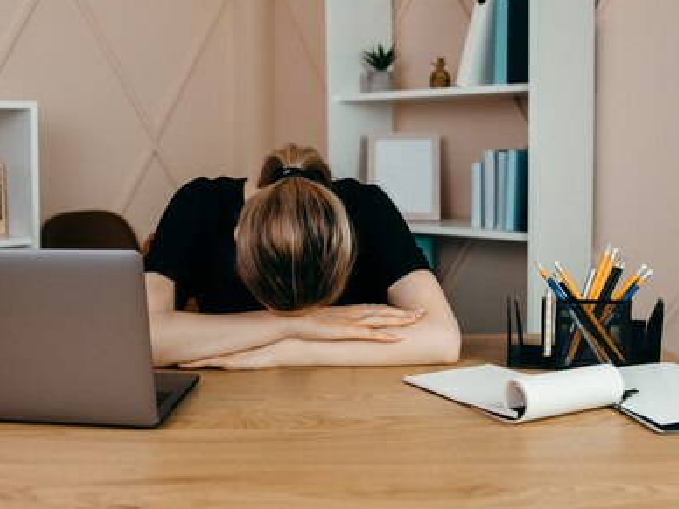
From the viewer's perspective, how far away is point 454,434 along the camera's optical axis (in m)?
1.14

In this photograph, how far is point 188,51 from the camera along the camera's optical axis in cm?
360

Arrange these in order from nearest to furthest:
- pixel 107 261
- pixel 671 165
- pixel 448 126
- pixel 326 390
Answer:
1. pixel 107 261
2. pixel 326 390
3. pixel 671 165
4. pixel 448 126

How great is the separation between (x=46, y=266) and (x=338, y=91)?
208cm

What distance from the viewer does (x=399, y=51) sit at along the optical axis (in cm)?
322

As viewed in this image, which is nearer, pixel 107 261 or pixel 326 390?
pixel 107 261

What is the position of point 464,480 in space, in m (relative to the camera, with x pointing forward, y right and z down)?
(0.98, 0.13, 0.23)

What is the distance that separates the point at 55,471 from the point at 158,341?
1.61ft

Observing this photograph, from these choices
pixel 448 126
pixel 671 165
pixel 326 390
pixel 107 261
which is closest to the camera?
pixel 107 261

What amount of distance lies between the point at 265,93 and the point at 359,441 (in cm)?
281

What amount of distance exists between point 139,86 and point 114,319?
249 centimetres

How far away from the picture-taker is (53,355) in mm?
1124

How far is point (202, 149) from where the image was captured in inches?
144

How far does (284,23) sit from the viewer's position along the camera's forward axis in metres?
3.68

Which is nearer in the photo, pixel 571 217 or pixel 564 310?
pixel 564 310

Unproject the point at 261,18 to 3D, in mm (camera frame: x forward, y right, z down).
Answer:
(3705, -309, -938)

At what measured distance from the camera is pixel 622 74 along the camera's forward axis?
8.69 ft

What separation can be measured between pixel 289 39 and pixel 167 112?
0.57 m

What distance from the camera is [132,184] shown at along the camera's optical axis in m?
3.45

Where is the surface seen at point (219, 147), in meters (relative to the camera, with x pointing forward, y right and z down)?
(3.73, -0.48, -0.43)

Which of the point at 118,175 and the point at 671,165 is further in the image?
the point at 118,175

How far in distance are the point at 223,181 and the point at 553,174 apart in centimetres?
104

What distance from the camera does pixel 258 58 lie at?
371 cm
